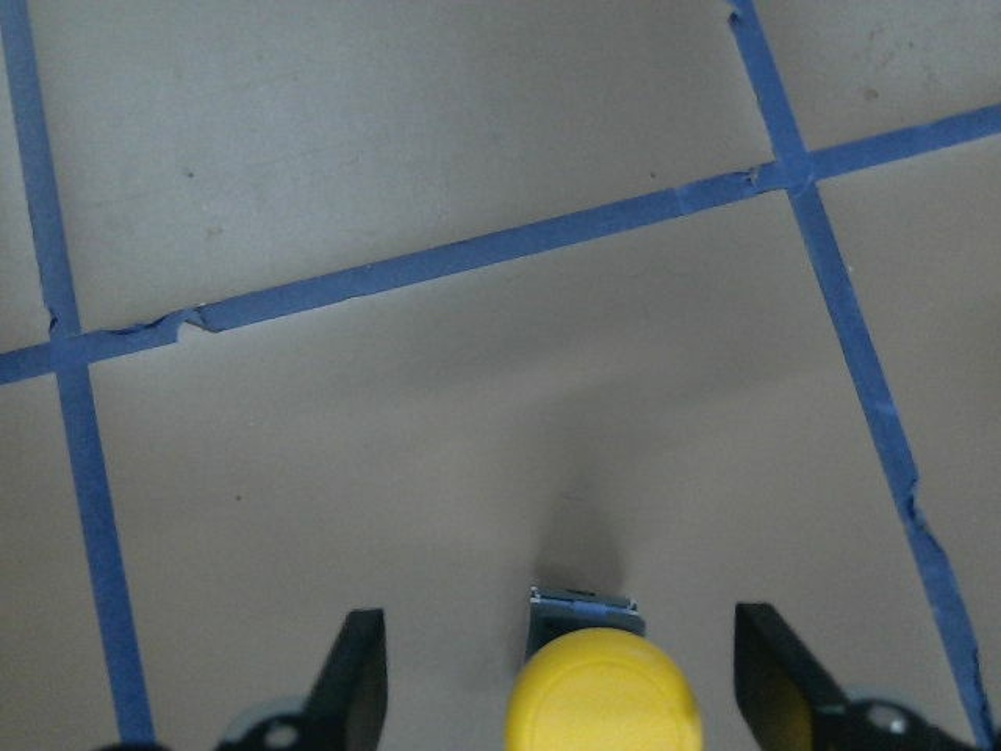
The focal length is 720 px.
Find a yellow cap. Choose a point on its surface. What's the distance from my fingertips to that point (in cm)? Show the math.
Where the fingertips would meet: at (558, 642), depth ≈ 16.0 cm
Yellow cap: at (599, 689), depth ≈ 14.8 cm
Ahead = object depth - fingertip depth = 14.8 - 16.0 = -1.2 cm
Right of the fingertips ≈ 0.8 cm
Down from the fingertips ≈ 0.5 cm
Distance = √(ahead² + right² + down²) = √((-1.2)² + 0.8² + 0.5²) = 1.5 cm
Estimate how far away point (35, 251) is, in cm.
23.5
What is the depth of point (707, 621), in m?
0.21
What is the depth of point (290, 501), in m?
0.22
